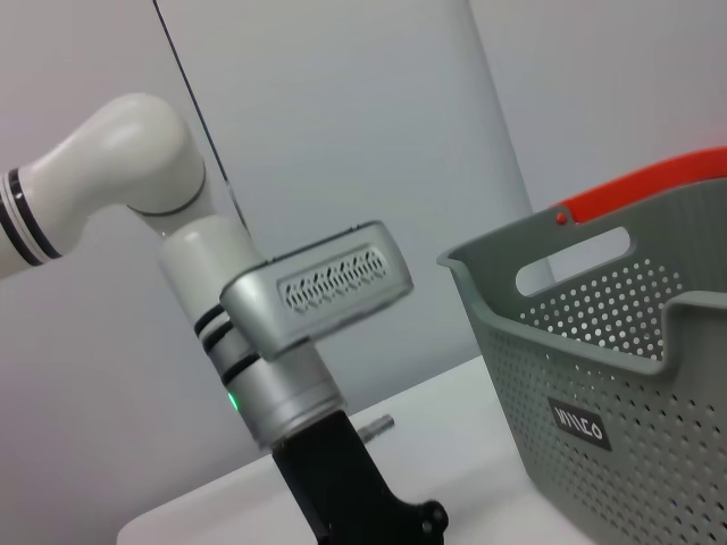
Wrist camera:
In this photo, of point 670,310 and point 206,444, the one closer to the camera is point 670,310.
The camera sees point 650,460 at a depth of 34 centimeters.
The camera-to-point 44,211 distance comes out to 45 centimeters.
